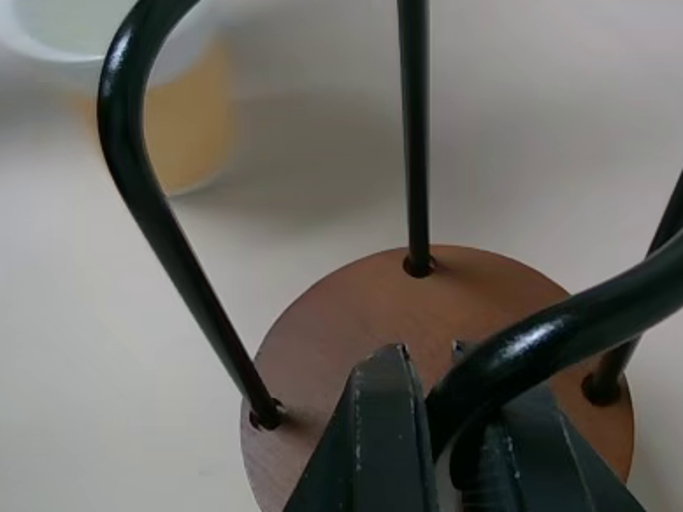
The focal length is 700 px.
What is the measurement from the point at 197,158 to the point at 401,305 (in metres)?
0.148

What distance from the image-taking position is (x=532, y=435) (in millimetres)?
69

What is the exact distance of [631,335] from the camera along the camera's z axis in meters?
0.068

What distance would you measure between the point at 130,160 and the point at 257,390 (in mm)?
58

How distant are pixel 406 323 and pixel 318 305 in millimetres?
21

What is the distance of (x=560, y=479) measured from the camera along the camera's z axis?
0.212 ft

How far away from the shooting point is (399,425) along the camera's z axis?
7.0 cm

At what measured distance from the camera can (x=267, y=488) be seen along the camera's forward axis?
13.7cm

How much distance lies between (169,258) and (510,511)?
5.9 cm

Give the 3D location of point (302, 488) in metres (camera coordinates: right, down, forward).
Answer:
(-0.004, 0.023, 0.068)

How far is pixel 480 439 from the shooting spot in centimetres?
7.4

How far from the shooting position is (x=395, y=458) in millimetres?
66

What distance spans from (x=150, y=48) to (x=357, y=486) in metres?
0.056

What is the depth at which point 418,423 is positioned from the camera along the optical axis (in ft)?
0.232

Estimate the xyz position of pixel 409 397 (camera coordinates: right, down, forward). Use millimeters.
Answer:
(7, 15, 74)

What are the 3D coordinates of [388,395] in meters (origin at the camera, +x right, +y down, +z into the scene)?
(0.005, 0.015, 0.075)

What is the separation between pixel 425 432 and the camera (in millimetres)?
69

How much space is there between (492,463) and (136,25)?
0.064 meters
